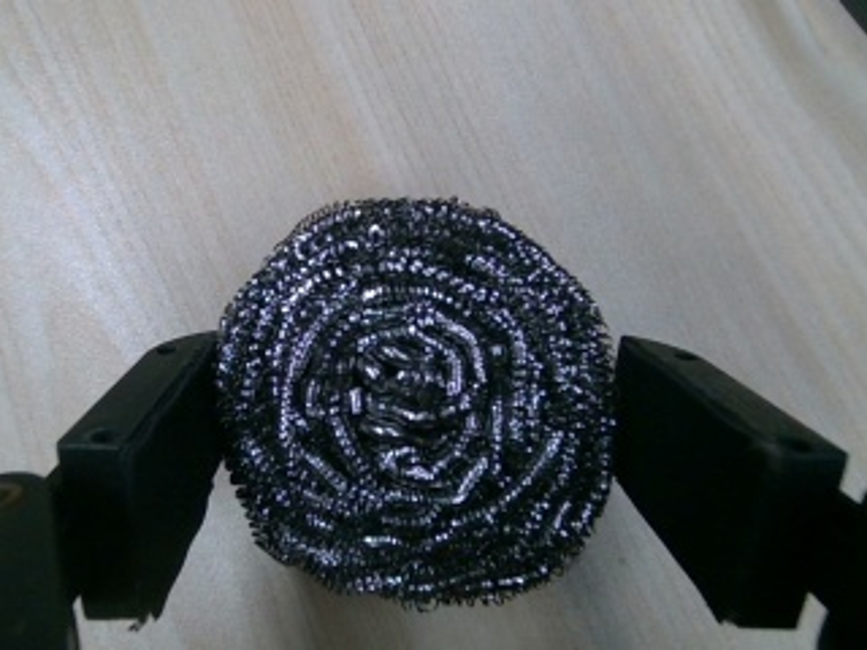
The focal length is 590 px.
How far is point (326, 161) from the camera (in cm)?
11.8
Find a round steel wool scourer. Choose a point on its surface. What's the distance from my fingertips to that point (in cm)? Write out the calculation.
Where the fingertips would meet: pixel (403, 359), depth ≈ 11.2 cm
Round steel wool scourer: pixel (415, 358), depth ≈ 7.8 cm
Ahead = object depth − fingertip depth = 7.8 − 11.2 = -3.4 cm
Right of the fingertips ≈ -0.1 cm
Down from the fingertips ≈ -0.2 cm
Distance = √(ahead² + right² + down²) = √((-3.4)² + (-0.1)² + (-0.2)²) = 3.4 cm
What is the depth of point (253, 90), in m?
0.119
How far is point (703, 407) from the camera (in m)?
0.070
